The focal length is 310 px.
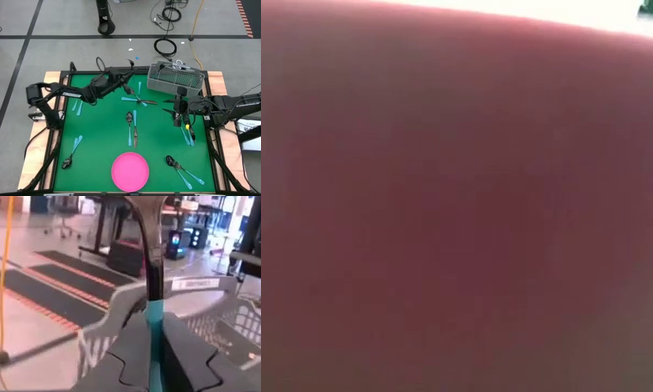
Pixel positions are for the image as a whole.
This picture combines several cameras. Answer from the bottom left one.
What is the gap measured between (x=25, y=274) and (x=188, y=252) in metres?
2.884

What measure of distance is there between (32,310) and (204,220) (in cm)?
352.7

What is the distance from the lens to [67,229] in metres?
5.344

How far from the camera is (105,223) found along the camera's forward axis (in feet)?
13.945

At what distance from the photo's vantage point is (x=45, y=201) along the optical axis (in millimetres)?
5602

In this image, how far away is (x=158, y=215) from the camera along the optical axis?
3.78 inches

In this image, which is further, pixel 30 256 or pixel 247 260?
pixel 30 256

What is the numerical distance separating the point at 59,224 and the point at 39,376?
400.5 cm

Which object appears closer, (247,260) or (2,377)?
(247,260)

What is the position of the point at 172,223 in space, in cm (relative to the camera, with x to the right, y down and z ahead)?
(70.3, -118.2, 514.2)

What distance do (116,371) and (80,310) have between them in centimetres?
271.8

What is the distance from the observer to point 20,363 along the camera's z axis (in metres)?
1.910

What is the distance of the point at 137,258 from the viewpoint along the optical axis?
3.803 metres

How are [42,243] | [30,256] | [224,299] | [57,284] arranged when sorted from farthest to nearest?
[42,243] > [30,256] > [57,284] > [224,299]

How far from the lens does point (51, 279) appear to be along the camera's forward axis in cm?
332.5

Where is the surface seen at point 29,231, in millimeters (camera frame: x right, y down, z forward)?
(-1688, -1045, 5090)

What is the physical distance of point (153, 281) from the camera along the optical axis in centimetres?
9.7
